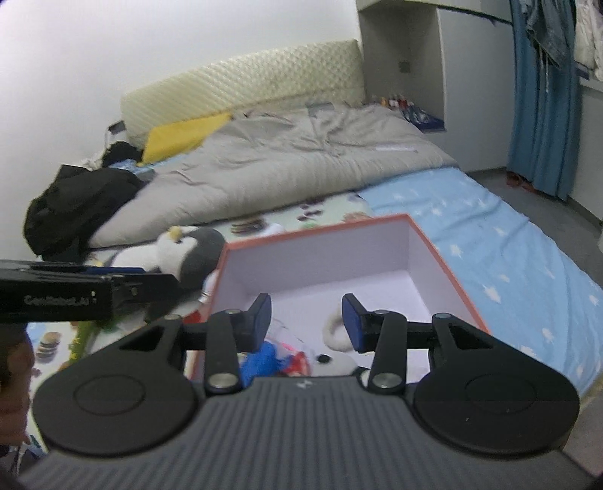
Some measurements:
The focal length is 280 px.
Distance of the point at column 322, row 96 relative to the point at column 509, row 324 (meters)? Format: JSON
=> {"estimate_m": 1.855}
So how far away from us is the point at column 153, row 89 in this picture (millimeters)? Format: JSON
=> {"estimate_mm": 1624}
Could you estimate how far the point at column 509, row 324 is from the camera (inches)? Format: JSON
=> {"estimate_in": 13.1}
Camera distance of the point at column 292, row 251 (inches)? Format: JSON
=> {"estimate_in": 18.0}
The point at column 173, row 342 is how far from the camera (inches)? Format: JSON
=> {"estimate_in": 2.7}
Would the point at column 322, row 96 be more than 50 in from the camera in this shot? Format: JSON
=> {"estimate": true}
